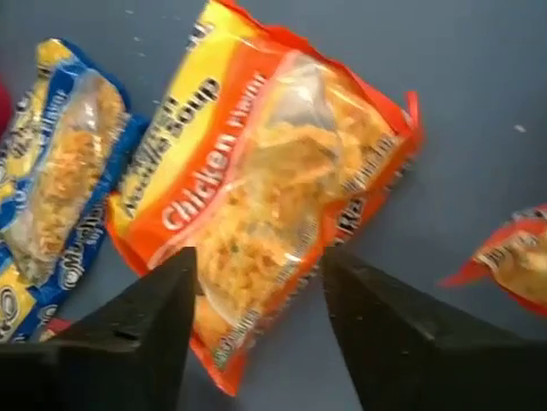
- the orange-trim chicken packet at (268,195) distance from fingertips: 3.5 cm
